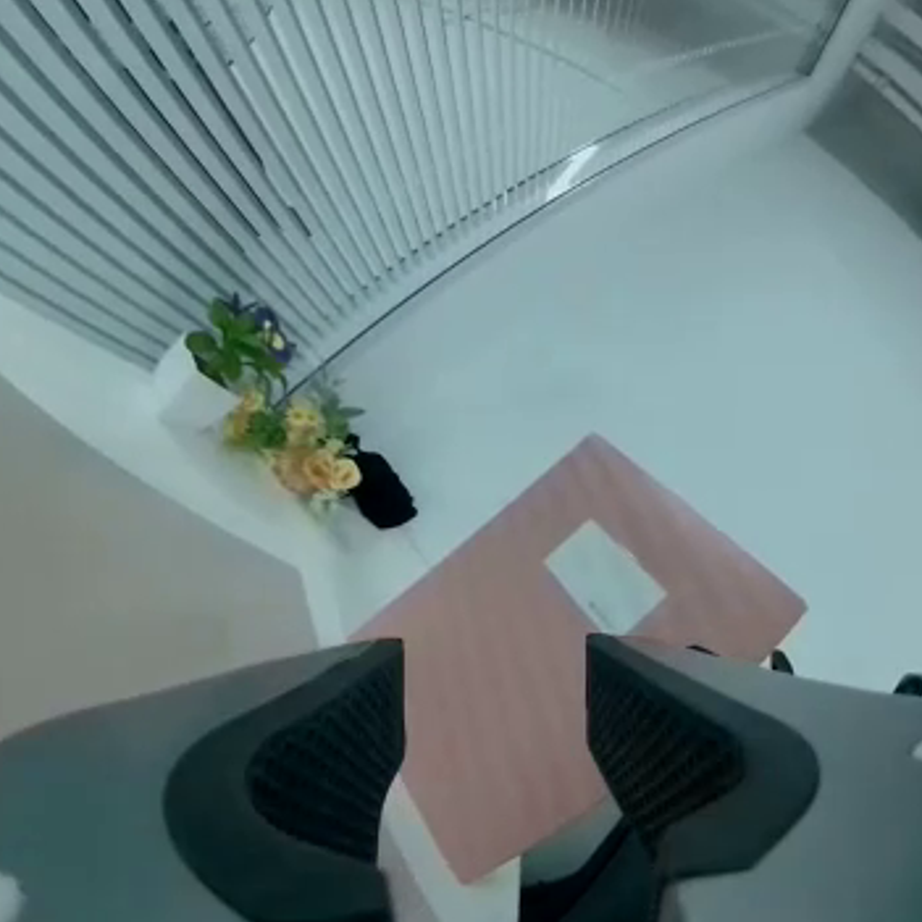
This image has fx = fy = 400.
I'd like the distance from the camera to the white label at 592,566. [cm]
roughly 30.5 centimetres

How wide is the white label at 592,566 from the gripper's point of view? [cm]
roughly 5.5 centimetres

